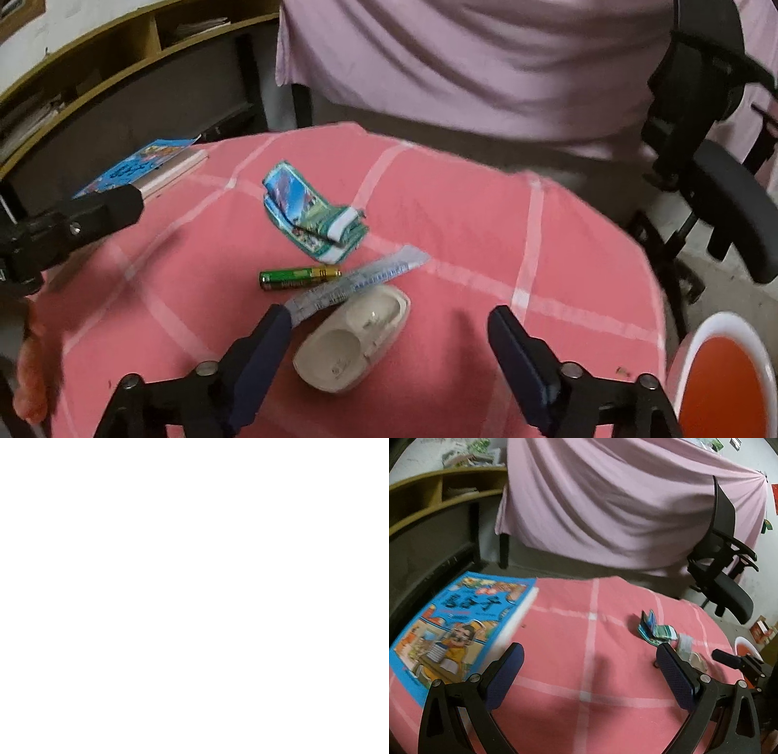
In this image, the depth of the surface at [458, 604] is roughly 0.150 m.
Between the surface at [537, 475] and the book at [458, 629], the lens is nearest to the book at [458, 629].
The surface at [526, 675] has a depth from the camera of 0.120 m.
The nearer to the camera, of the surface at [666, 582] and the surface at [650, 636], is the surface at [650, 636].
The distance from the camera to the surface at [561, 527] comes out to 0.815 m.
The distance from the camera to the surface at [526, 471] is 0.605 m.
From the book at [458, 629] to the surface at [526, 471] it is 0.861 m.
